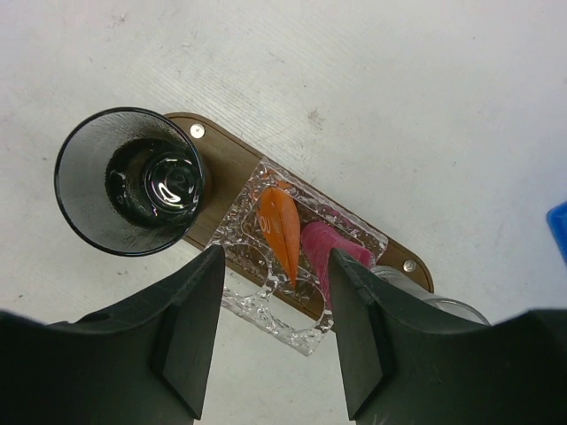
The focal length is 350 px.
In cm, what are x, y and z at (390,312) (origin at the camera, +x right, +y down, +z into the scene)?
(2.4, 2.3, 7.7)

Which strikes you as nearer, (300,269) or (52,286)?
(300,269)

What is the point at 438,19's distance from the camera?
0.319 metres

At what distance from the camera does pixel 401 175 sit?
0.334m

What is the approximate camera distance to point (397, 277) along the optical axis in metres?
0.281

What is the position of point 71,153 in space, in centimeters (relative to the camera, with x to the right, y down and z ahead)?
(-11.6, -3.2, 19.0)

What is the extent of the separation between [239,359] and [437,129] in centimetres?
29.6

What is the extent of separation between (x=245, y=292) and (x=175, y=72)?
0.211 meters

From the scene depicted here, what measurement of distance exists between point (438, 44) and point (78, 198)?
12.82 inches

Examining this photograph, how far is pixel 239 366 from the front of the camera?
1.144 feet

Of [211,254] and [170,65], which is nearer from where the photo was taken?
[211,254]

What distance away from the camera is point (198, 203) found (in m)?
0.192

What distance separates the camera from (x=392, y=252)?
31.4 centimetres

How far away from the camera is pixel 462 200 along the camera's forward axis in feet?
1.115

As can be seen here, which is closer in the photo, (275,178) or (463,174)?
(275,178)

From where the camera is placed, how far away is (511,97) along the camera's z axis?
330 millimetres

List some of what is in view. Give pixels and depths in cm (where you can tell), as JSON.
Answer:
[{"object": "clear holder", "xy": [267, 301]}, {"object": "orange toothpaste tube", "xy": [281, 227], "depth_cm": 16.6}]

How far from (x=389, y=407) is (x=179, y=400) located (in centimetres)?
4.9
